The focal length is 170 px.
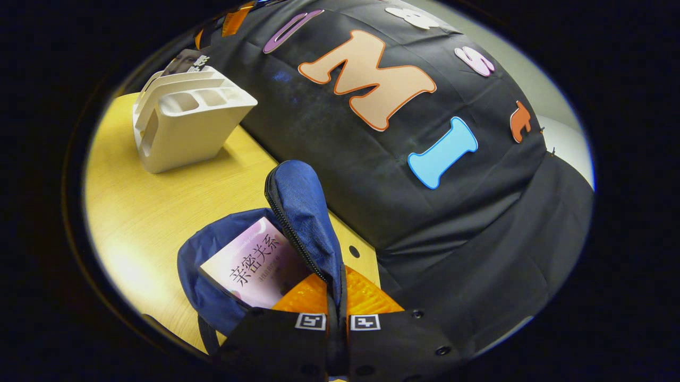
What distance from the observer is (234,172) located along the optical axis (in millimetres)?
358

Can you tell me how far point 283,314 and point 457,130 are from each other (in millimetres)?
644

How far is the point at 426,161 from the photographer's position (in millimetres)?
499

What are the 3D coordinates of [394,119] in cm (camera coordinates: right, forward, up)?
(16.7, 45.4, 26.6)

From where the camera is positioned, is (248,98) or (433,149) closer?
(248,98)

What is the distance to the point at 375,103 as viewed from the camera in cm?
43.7

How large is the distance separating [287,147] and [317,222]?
1.684ft

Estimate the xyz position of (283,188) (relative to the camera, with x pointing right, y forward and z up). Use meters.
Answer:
(-0.037, 0.106, 0.005)

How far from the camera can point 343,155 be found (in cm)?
53.4

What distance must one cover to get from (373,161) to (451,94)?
1.315ft

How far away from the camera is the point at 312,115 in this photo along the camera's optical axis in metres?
0.486

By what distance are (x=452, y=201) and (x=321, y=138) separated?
535 mm

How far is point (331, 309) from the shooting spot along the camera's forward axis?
0.245 ft

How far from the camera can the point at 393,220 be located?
0.611m

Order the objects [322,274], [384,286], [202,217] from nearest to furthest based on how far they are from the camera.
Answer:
[322,274] < [202,217] < [384,286]

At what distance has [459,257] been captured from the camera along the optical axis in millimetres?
593

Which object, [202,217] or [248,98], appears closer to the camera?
[202,217]

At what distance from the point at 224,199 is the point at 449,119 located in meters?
0.673

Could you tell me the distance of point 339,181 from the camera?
57.7cm

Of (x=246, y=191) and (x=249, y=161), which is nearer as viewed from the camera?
(x=246, y=191)

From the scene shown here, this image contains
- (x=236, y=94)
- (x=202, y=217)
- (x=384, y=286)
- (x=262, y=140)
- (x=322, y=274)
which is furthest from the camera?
(x=384, y=286)

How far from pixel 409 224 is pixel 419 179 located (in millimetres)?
205

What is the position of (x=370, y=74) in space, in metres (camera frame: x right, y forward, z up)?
(0.089, 0.385, 0.420)
